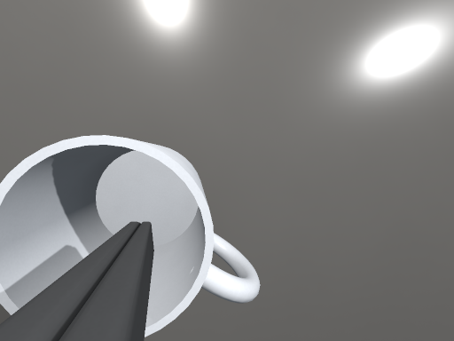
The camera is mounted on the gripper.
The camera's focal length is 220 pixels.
range to the mug from gripper tips: 0.078 metres
viewer distance to the surface at (434, 186): 0.185 metres
distance from fingertips to the surface at (284, 114): 0.124 metres
the surface at (118, 204) depth along approach from the gripper tips: 0.059 metres
